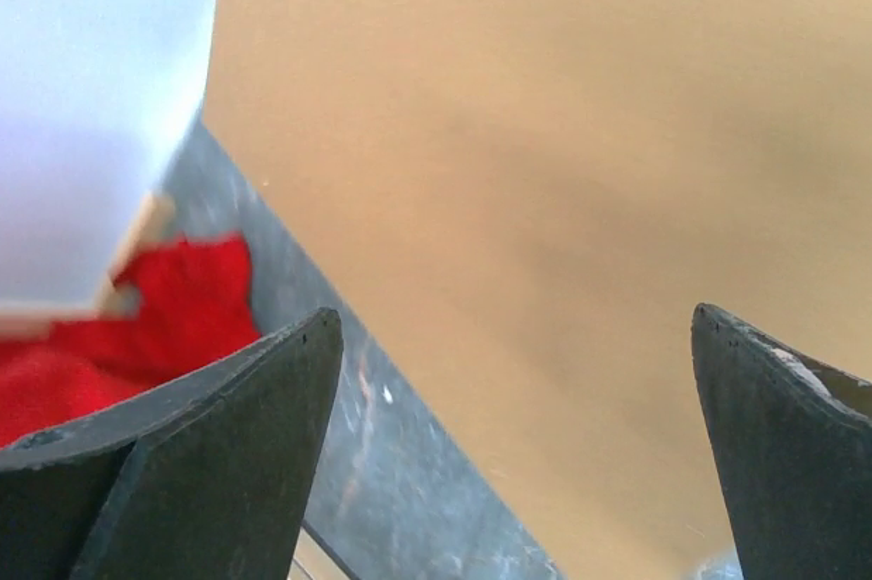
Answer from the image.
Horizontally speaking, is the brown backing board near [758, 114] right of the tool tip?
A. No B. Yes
B.
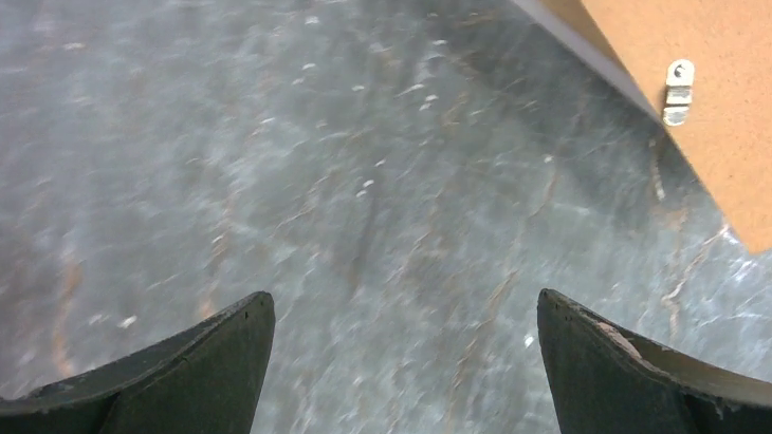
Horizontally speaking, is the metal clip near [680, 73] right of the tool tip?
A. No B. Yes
B.
